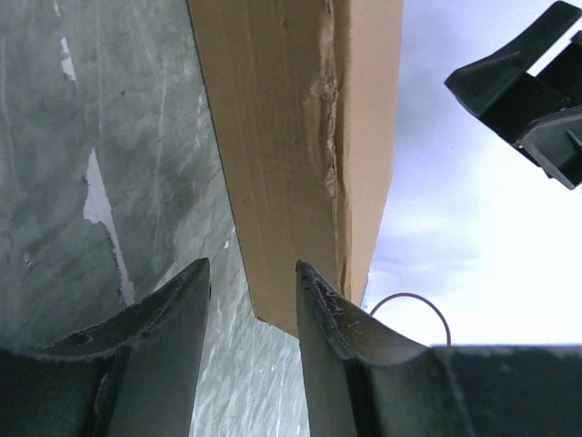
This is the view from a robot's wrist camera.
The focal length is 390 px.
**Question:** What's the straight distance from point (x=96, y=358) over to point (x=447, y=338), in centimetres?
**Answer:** Approx. 94.4cm.

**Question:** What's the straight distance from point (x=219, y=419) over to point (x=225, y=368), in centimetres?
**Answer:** Approx. 3.0cm.

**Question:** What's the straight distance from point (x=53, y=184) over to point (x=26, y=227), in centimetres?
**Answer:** Approx. 1.3cm.

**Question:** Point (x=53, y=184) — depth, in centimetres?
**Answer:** Approx. 9.7cm.

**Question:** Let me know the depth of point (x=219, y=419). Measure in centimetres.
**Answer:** Approx. 21.8cm.

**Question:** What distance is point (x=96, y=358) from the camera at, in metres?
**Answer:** Approx. 0.055m.

